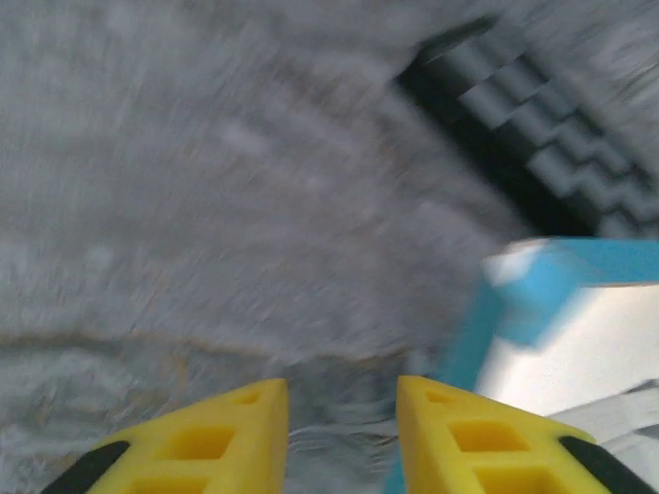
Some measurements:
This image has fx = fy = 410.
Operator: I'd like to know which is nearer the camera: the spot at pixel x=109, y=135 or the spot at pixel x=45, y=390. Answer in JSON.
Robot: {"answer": "spot at pixel x=45, y=390"}
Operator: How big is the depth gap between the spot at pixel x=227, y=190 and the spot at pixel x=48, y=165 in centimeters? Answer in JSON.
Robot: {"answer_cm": 3.8}
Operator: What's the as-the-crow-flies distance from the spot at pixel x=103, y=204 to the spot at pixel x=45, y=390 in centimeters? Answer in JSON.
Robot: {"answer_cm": 8.9}
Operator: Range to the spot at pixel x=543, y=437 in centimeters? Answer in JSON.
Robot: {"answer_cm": 6.2}
